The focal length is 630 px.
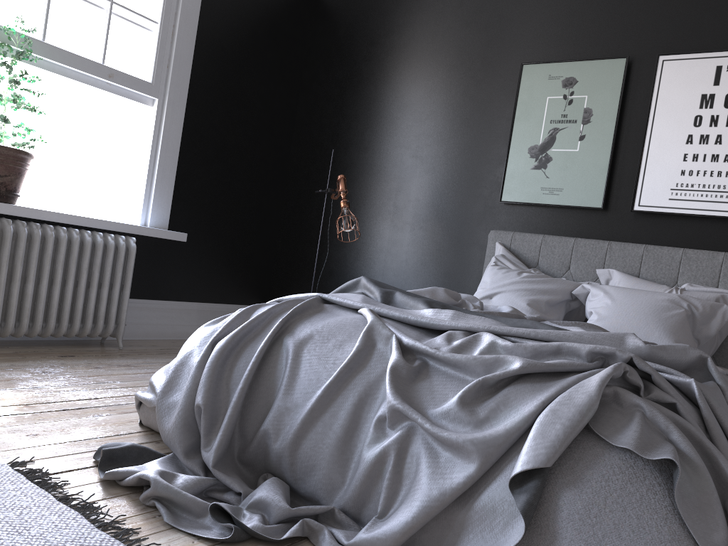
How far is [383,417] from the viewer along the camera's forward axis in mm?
2049

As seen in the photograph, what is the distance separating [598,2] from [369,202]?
237 centimetres

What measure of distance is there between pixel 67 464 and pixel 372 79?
14.5 feet

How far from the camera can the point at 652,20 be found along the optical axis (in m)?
4.34

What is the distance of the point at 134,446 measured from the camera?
2.33 metres

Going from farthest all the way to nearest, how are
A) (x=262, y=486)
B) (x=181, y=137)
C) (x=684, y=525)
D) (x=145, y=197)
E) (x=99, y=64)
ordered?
(x=181, y=137), (x=145, y=197), (x=99, y=64), (x=262, y=486), (x=684, y=525)

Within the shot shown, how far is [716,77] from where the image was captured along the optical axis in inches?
159

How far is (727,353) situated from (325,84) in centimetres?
413

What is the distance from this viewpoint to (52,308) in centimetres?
415

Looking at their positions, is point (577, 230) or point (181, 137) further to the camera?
point (181, 137)

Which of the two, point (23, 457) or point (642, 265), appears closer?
point (23, 457)

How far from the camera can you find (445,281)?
515 cm

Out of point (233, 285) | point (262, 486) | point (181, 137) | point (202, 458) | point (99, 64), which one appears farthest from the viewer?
point (233, 285)

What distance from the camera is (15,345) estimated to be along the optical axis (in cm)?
416

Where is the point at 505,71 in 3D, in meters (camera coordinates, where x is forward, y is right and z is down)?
(4.96, 1.11, -1.69)

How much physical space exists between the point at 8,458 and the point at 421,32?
461 centimetres

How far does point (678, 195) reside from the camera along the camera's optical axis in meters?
4.13

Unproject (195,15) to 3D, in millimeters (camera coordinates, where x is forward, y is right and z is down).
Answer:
(4992, -1331, -2135)

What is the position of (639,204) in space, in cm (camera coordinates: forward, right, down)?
(427, 186, -55)

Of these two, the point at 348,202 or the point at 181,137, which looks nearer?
the point at 348,202

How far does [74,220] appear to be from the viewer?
4.27 meters

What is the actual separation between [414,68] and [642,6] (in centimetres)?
185

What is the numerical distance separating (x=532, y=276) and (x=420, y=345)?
218cm
